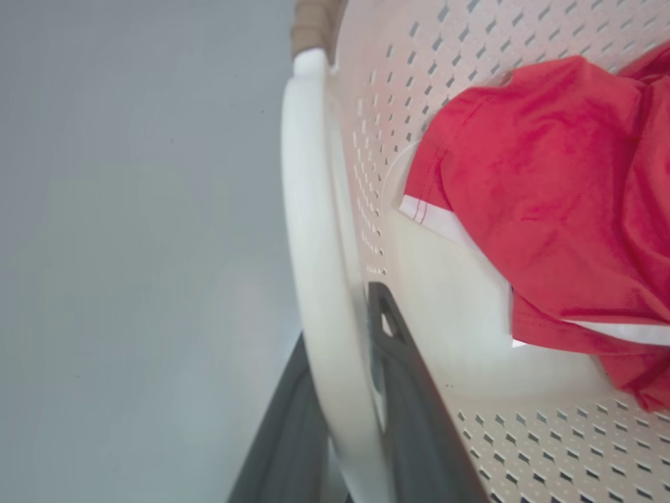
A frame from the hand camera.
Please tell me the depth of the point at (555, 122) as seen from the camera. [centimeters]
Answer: 16.8 centimeters.
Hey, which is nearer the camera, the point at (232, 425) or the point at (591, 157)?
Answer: The point at (591, 157).
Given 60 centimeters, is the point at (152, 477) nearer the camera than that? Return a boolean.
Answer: True
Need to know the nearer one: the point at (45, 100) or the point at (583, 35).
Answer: The point at (583, 35).
